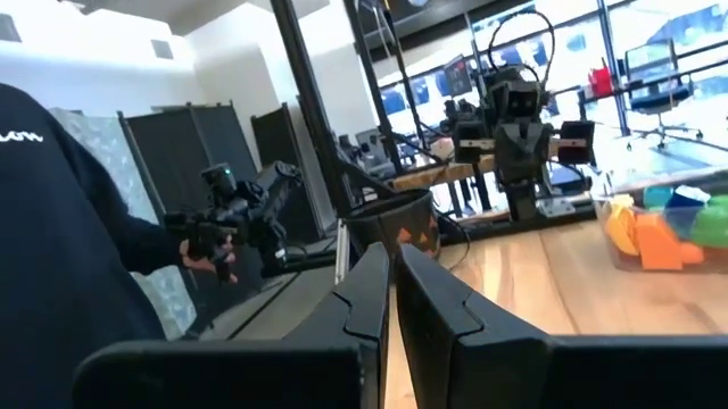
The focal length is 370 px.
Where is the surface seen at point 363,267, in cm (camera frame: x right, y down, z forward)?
(0.0, 1.6, 8.8)

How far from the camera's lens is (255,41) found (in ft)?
12.966

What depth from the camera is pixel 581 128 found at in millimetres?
511

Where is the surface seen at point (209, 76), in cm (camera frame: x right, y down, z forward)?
(-171.6, -140.3, 414.5)

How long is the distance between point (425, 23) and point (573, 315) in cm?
402.4

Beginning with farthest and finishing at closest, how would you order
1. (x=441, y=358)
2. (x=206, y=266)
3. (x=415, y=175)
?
(x=415, y=175)
(x=206, y=266)
(x=441, y=358)

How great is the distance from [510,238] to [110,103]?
3.738 metres

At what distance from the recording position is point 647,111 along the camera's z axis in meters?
3.784

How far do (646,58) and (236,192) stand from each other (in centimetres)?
462.4

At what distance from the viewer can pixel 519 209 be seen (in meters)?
0.720

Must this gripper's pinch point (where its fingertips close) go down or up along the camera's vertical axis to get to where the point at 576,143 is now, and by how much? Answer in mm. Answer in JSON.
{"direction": "up", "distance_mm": 100}

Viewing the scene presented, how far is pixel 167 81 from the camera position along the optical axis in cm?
391.7

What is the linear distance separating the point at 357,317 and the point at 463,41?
4308 millimetres

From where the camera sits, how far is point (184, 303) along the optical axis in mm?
2741

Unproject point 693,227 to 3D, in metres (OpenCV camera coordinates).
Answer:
(0.383, 0.031, 0.424)

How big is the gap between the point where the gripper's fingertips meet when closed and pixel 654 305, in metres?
0.436

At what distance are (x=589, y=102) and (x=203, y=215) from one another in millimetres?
4263

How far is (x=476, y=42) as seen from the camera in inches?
151.69

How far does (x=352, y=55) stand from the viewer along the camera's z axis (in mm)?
4062

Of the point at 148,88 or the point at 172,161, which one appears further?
the point at 148,88

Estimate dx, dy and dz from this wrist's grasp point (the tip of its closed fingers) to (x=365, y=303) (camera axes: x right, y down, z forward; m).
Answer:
(-0.010, 0.001, -0.039)

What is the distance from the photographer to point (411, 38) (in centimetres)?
399.5

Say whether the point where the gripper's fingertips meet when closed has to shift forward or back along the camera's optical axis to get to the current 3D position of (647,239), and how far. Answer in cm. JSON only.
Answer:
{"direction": "forward", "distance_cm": 34.2}

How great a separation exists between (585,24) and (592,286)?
439.6 cm

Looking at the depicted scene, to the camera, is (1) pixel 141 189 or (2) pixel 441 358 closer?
(2) pixel 441 358

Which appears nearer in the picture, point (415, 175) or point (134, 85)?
point (415, 175)

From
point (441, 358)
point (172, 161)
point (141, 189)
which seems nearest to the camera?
point (441, 358)
